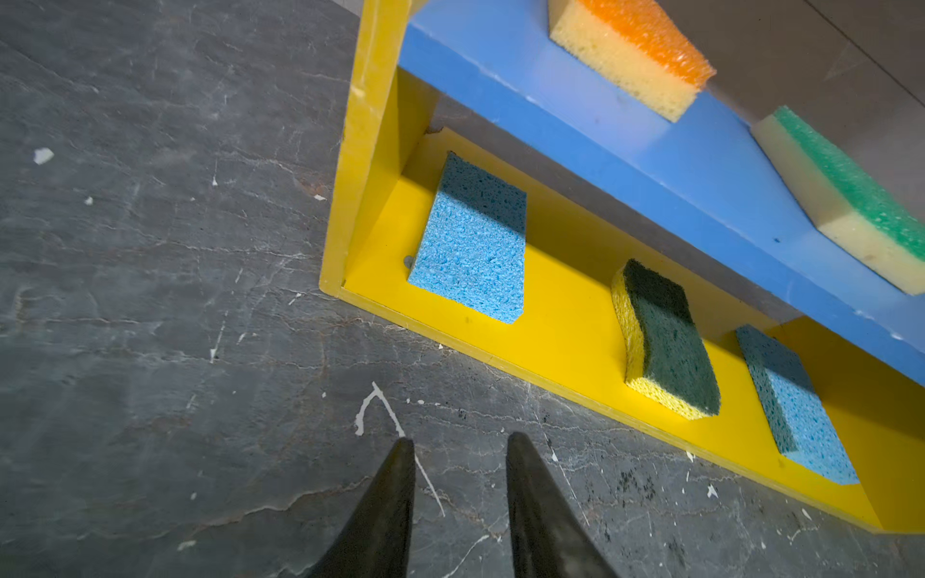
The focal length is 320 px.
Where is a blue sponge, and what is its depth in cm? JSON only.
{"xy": [467, 268], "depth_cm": 21.2}
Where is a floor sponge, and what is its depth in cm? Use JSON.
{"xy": [669, 370], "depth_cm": 23.3}
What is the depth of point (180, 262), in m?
0.17
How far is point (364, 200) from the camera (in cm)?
14.2
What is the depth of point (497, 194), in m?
0.27
